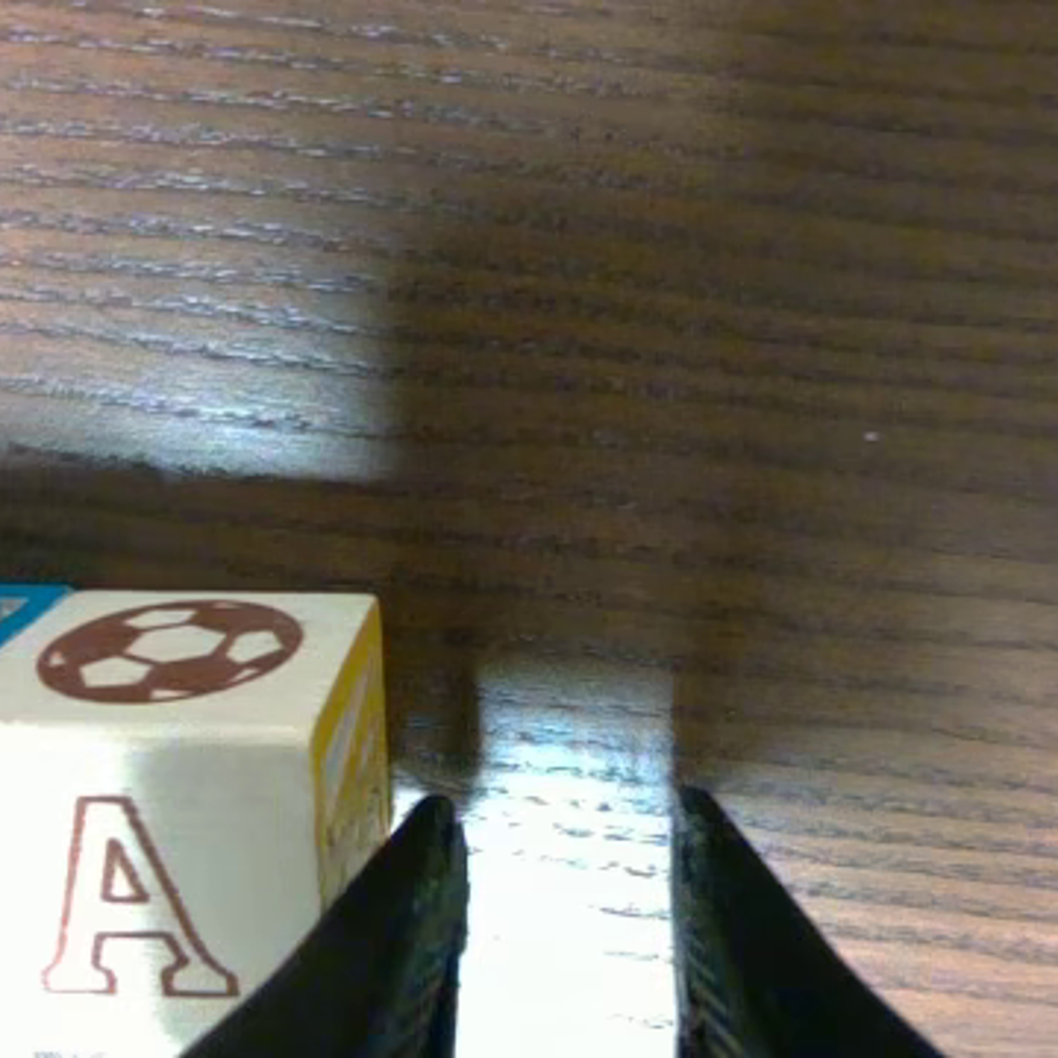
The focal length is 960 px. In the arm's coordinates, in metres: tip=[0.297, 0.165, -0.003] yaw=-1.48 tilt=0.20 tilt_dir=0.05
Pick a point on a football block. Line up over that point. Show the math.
Football block: at (4, 821)
Spot straight below the gripper: (544, 827)
Gap right in the image ≈ -0.039 m
Gap up in the image ≈ 0.020 m
Image right, in the arm's axes = (cos(yaw), sin(yaw)) = (cos(-1.48), sin(-1.48)) = (0.091, -0.996)
Image up, in the arm's axes = (-sin(yaw), cos(yaw)) = (0.996, 0.091)
Move = gap right × image right + gap up × image up = -0.039 × (0.091, -0.996) + 0.020 × (0.996, 0.091) = (0.016, 0.041) m
Goal = tip + move = (0.297, 0.165) + (0.016, 0.041) = (0.313, 0.206) m
Distance to move = √(0.016² + 0.041²) = 0.044 m
Lined up before the move (within 0.02 m)? 0.044 ≥ 0.02, so no
